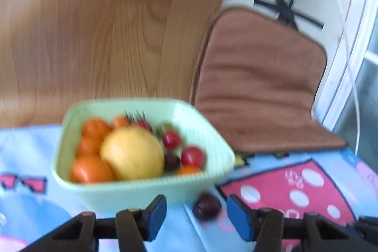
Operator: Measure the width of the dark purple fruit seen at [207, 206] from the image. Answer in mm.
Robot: 26
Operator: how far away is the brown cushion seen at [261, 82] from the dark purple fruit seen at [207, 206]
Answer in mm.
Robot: 332
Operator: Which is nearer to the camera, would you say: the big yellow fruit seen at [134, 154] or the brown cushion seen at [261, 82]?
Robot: big yellow fruit
